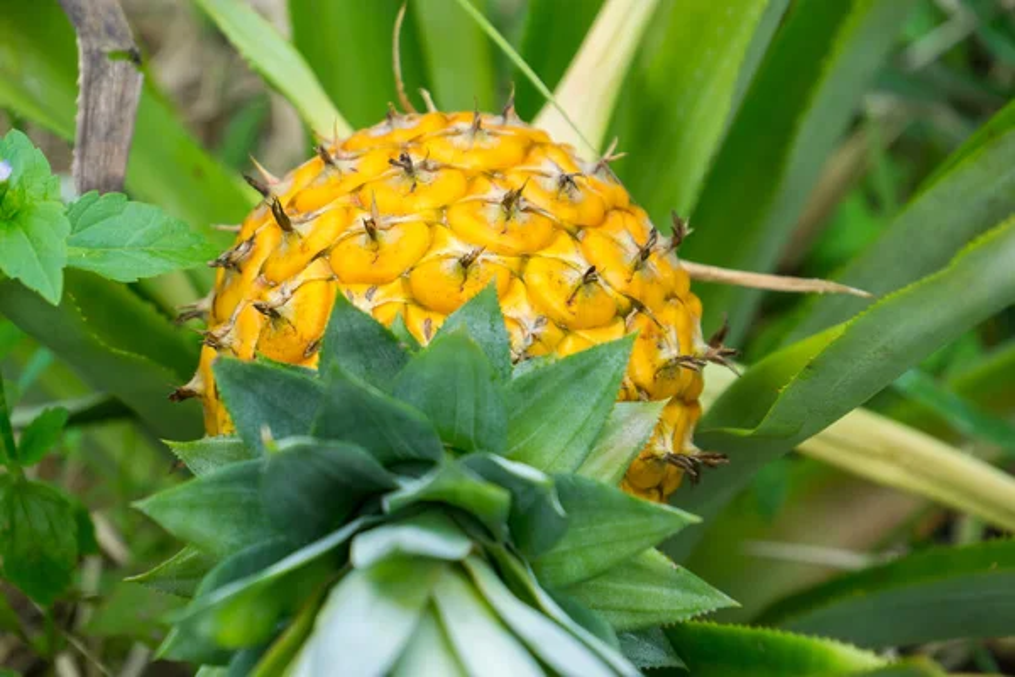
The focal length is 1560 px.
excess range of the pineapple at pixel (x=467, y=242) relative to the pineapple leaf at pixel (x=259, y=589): 9.0 centimetres
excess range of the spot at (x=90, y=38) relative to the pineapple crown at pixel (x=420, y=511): 10.8 centimetres
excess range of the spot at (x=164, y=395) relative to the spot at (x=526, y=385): 10.8 centimetres
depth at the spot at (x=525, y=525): 31.4 centimetres
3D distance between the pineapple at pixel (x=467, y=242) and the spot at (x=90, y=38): 12.4 centimetres
